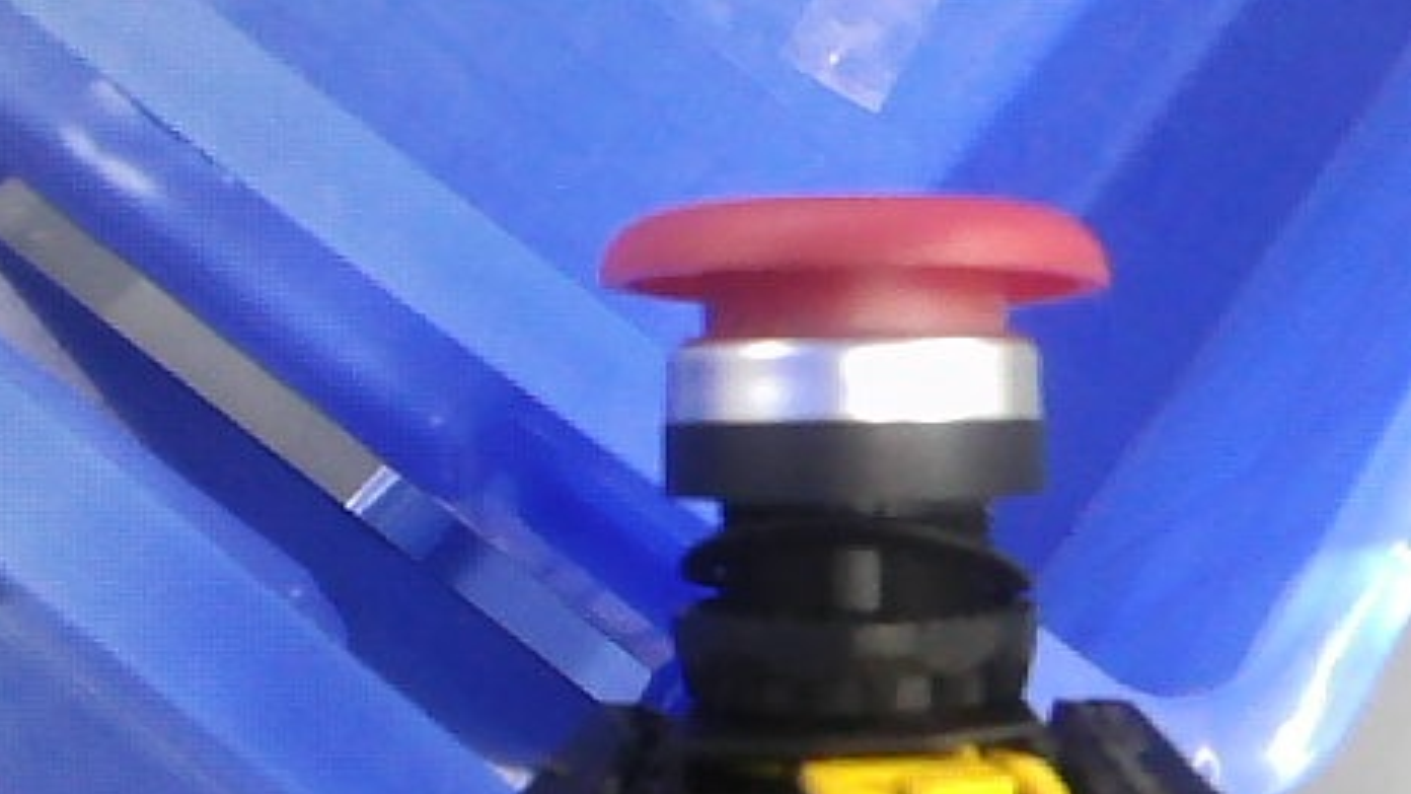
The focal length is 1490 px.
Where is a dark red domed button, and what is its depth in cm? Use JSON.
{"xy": [776, 266], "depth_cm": 10.4}
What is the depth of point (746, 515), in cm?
11.1
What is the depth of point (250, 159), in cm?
18.8
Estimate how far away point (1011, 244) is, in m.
0.11
